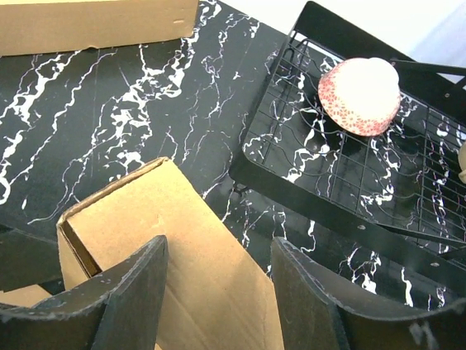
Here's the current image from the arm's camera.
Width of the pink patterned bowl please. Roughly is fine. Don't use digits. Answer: one hundred two millimetres
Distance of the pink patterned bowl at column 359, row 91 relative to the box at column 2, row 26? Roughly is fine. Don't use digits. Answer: four hundred fifteen millimetres
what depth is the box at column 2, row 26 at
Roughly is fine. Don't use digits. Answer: three hundred thirty-seven millimetres
